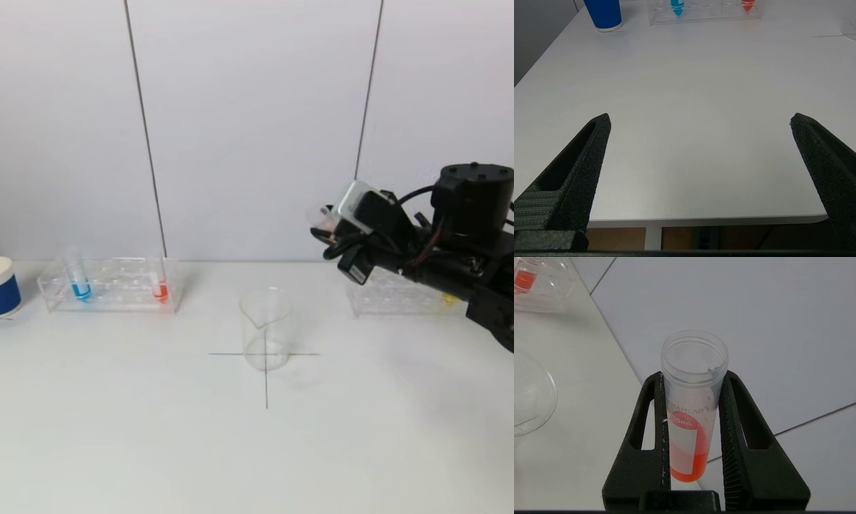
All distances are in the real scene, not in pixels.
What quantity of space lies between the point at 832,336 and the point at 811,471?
185 mm

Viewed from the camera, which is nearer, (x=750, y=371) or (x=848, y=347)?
(x=848, y=347)

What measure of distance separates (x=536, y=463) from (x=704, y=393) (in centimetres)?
23.0

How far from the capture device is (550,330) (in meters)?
0.345

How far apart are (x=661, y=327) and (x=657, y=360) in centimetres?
5.9

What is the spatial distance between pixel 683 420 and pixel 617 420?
0.257 metres

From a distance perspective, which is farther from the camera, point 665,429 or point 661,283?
point 661,283

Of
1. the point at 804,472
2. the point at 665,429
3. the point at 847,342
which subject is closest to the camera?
the point at 665,429

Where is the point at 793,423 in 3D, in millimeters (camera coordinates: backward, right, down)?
(-329, 150, 53)

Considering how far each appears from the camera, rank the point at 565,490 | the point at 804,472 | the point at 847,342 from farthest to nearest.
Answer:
1. the point at 804,472
2. the point at 847,342
3. the point at 565,490

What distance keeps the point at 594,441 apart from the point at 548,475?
71 millimetres

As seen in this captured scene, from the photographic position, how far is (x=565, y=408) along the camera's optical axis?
0.299 metres

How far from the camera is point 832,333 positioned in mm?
287

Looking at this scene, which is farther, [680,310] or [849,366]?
[680,310]

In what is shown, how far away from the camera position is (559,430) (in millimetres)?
279

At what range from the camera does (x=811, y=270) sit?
28.4 cm

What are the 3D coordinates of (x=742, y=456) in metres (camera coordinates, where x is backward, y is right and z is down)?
(-0.078, 0.019, 0.024)

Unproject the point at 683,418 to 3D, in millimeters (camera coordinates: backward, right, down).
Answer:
(-120, -1, 17)

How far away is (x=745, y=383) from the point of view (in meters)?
0.349

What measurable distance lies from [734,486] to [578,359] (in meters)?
0.344

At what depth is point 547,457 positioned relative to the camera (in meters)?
0.253

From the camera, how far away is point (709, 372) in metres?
0.105

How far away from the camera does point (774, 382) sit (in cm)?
33.1
